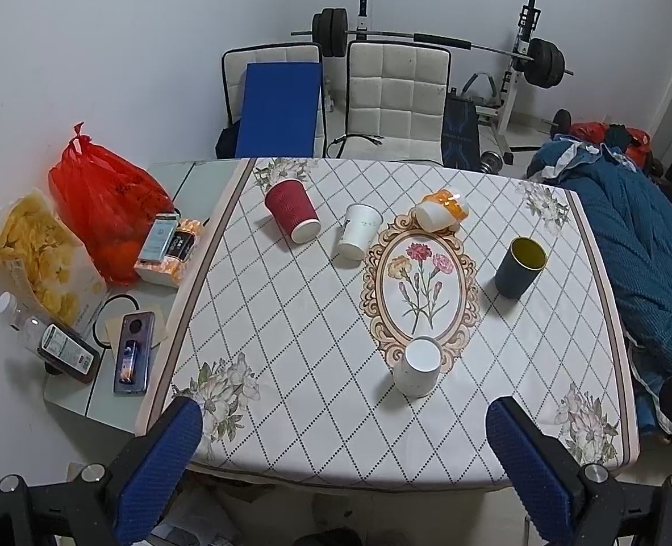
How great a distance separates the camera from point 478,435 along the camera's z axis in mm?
459

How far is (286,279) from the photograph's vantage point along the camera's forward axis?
2.086 feet

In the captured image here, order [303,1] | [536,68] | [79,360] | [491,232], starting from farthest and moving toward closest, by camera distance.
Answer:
[303,1], [536,68], [491,232], [79,360]

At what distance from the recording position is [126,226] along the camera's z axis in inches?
24.14

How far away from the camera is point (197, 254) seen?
2.209ft

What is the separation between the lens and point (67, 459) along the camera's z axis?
0.549m

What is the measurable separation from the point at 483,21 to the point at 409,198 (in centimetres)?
193.1

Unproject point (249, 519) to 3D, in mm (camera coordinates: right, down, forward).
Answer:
(-300, 827, 940)

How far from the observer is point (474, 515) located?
90.9 cm

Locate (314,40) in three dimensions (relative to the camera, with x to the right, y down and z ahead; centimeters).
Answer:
(-12.7, -133.0, 166.7)

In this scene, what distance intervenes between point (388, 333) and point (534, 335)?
0.891 feet

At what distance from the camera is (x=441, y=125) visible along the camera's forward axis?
132.2 centimetres

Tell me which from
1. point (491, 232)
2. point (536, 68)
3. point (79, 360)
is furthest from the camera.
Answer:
point (536, 68)

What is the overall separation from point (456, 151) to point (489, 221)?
1.247m

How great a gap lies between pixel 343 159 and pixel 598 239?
1192 mm

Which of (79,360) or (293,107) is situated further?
(293,107)

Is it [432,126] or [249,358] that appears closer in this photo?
[249,358]

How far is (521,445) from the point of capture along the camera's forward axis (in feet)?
0.274

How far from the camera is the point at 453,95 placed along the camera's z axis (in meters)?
2.081

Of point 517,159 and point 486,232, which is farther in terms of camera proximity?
point 517,159

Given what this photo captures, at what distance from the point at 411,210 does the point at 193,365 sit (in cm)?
53.0

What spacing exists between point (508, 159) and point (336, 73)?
4.122ft

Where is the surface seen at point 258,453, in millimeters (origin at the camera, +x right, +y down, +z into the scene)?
(-117, 264, 457)
